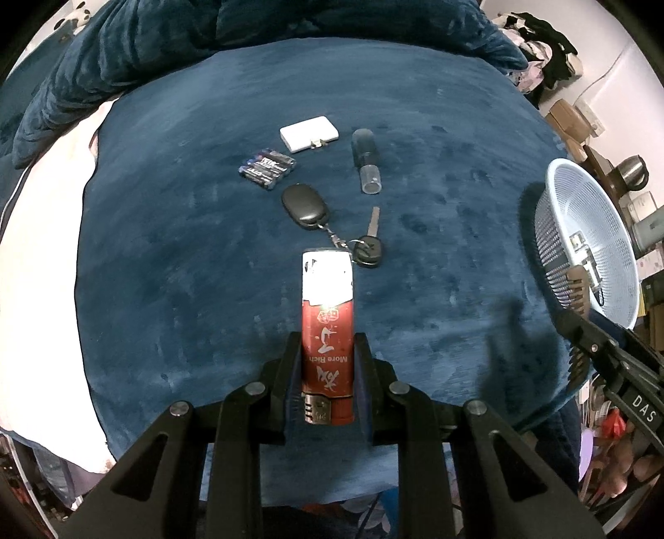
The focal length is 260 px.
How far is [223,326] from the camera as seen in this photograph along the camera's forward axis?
20.8cm

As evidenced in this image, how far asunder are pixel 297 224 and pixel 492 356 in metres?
0.23

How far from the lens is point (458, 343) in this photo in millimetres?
211

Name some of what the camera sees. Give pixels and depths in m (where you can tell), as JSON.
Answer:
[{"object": "pale sheet", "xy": [37, 270]}, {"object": "small vial", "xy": [365, 166], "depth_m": 0.254}, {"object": "white adapter", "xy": [309, 134], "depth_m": 0.278}, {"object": "blue blanket", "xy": [187, 257], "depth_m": 0.226}]

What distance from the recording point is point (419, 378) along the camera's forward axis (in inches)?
7.90

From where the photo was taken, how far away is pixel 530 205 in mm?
273

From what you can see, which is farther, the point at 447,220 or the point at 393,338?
the point at 447,220

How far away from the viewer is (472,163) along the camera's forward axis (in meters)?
0.29

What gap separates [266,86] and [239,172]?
8.52 inches

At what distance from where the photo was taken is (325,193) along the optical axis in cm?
26.0

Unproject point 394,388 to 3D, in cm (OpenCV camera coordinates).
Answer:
(2.0, 3.5, 7.5)

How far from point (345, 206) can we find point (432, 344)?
0.523 feet

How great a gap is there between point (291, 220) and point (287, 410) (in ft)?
0.67

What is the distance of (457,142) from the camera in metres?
0.30

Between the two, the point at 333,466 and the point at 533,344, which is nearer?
the point at 333,466

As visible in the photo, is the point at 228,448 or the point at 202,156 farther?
the point at 202,156

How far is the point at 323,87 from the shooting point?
1.087 ft

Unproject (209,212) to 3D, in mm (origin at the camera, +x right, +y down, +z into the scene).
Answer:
(-129, -70, 244)
